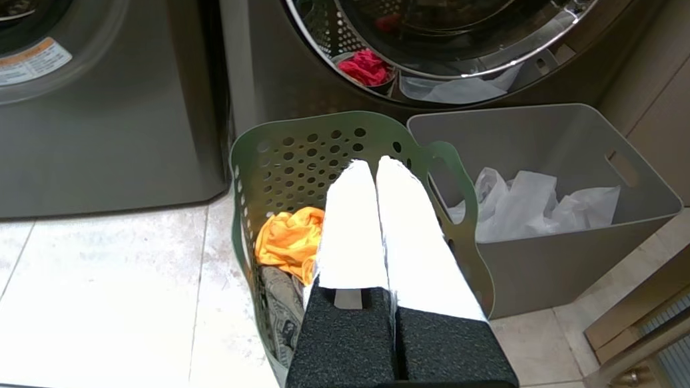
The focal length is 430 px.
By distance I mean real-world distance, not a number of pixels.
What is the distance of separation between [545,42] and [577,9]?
2.32 inches

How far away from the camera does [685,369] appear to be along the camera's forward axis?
0.59 metres

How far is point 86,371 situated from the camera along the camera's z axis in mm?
661

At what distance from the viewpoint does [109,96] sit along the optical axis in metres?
0.66

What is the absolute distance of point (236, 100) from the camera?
0.70 m

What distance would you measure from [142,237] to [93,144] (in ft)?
0.68

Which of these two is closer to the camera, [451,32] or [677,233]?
[451,32]

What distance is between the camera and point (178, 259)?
31.75 inches

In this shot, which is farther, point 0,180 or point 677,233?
point 677,233

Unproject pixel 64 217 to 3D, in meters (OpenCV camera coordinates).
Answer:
(-0.558, 0.047, 0.841)

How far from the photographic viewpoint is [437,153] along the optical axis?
575 millimetres

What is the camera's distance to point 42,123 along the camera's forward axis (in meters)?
0.67

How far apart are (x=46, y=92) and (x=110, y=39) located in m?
0.14

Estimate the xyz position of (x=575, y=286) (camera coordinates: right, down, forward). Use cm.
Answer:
(40.2, 16.1, 75.5)

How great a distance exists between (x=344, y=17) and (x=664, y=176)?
30.85 inches

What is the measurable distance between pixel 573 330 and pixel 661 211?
0.28 m

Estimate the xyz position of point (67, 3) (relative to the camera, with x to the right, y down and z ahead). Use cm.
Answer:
(-38.0, -26.1, 57.6)

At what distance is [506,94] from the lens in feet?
2.31

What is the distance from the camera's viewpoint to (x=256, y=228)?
2.363ft

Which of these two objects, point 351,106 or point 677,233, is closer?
point 351,106

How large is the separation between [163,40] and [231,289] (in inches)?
16.94
